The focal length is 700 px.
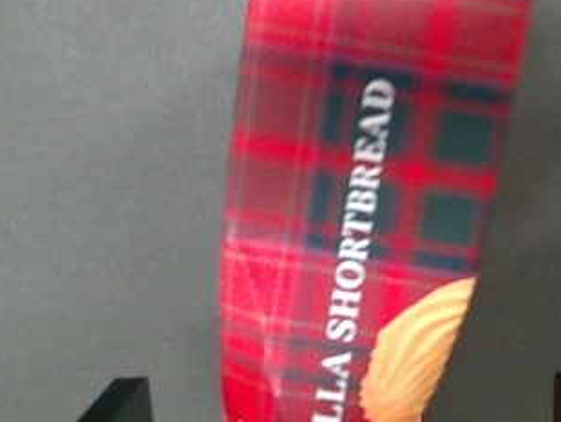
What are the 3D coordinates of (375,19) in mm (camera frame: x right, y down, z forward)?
(13, -27, 96)

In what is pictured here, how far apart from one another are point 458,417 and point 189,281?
9.4cm

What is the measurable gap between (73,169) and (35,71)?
30mm

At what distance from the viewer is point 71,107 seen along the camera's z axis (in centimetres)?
21.5

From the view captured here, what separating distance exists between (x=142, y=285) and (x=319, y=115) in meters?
0.14

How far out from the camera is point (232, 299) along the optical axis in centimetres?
10.9

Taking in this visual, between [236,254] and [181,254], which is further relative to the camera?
[181,254]

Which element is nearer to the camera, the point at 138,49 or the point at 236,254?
the point at 236,254

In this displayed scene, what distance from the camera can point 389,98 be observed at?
0.10 metres

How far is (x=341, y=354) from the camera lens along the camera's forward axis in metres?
0.11

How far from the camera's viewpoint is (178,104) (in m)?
0.21

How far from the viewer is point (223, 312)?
11.1 centimetres

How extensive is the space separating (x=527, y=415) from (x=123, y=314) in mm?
129

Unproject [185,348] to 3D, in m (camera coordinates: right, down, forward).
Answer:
(-0.028, 0.042, 0.229)

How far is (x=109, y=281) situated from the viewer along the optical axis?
0.23m

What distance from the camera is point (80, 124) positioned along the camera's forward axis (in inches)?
8.51

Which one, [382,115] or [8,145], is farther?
[8,145]

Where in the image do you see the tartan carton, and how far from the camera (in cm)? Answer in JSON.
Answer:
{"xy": [379, 238], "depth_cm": 10.3}
